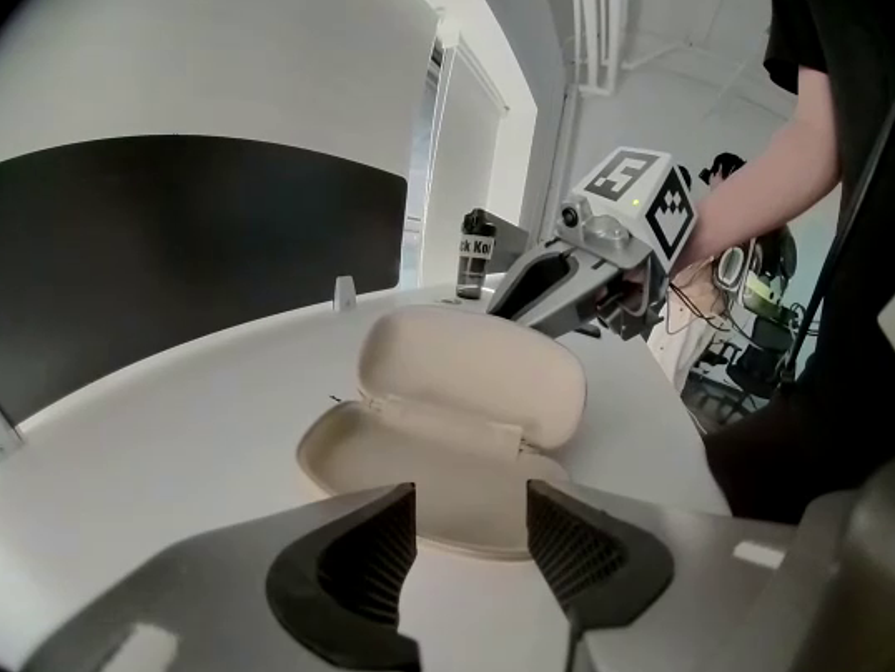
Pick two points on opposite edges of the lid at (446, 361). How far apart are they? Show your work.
True size ~ 18.8 cm
Opposite edges: (366, 338), (585, 402)
Size in the image = sqrt((585 - 366)**2 + (402 - 338)**2) = 228 px
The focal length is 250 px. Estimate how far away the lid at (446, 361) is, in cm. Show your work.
Distance = focal length * true size / size in the image = 250 * 18.8 / 228 = 20.6 cm
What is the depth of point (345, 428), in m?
0.164
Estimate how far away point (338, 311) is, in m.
0.401
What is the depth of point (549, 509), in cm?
9.2
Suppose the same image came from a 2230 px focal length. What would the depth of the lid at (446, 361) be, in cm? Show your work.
Distance = focal length * true size / size in the image = 2230 * 18.8 / 228 = 183.9 cm
